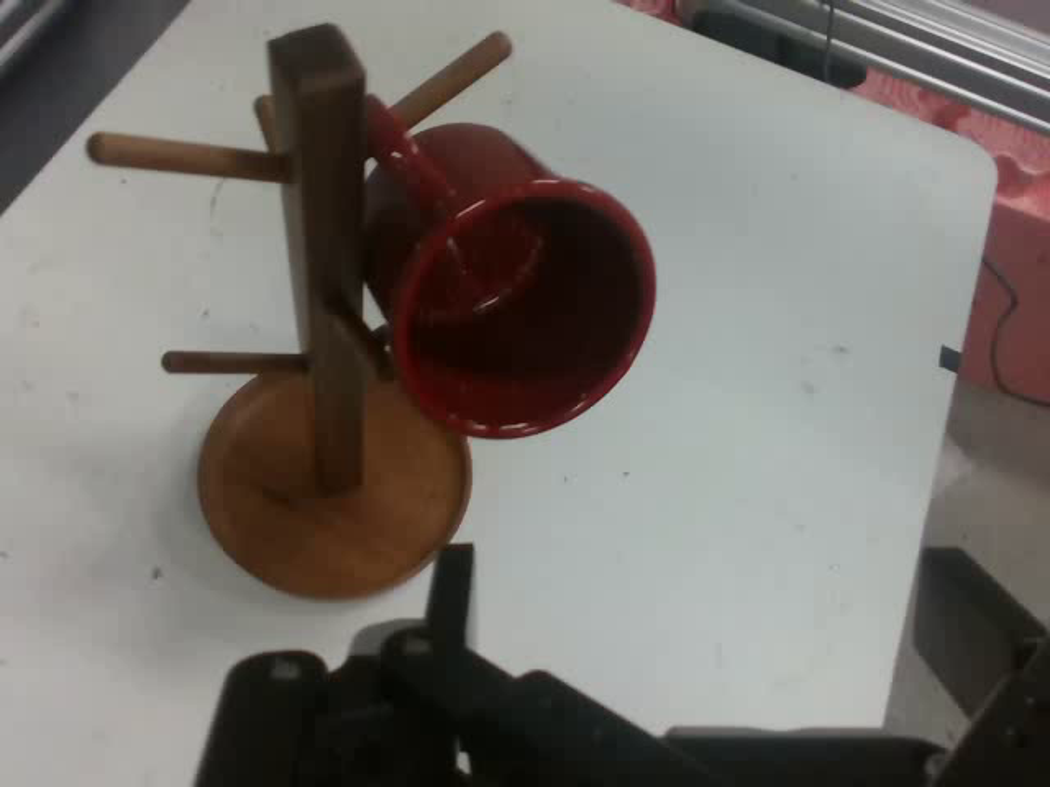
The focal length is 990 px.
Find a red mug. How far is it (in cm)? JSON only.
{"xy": [512, 277], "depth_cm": 43.0}
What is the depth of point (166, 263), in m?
0.625
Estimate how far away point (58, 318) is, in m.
0.596
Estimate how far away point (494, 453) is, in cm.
59.2
